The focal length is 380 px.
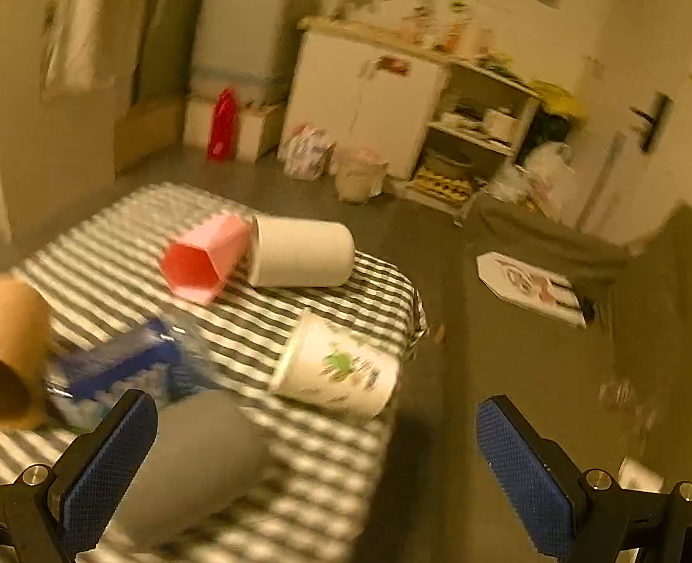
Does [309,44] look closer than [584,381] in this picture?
No

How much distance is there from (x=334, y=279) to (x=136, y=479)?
28.5 cm

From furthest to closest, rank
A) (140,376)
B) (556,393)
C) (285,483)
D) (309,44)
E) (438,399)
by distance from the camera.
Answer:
(309,44) > (438,399) > (556,393) > (285,483) > (140,376)

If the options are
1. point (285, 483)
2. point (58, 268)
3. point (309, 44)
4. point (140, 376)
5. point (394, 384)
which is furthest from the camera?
point (309, 44)

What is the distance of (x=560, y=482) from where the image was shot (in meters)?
0.064

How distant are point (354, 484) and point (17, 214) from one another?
4.622 ft

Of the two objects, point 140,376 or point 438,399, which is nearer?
point 140,376

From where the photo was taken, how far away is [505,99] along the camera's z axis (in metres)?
1.822

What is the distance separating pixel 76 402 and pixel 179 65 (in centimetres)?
205.4

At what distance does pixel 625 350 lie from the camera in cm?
80.7

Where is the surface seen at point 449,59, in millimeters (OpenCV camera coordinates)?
(517, -1062, 1587)

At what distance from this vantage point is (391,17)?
72.30 inches

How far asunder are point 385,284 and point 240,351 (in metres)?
0.203

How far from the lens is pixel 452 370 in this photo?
2.481 ft

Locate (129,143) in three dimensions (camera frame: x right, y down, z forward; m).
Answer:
(-1.011, -0.659, 1.523)

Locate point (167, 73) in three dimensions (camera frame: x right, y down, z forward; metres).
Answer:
(-0.889, -1.066, 1.596)

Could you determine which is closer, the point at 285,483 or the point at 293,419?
the point at 285,483

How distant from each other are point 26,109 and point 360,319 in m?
1.280

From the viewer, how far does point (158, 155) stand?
1.748 metres

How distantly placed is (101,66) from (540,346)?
163.8 cm

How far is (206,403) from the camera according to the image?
0.201 metres

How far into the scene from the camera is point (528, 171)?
1806 millimetres

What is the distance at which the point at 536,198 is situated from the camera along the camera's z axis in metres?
1.776
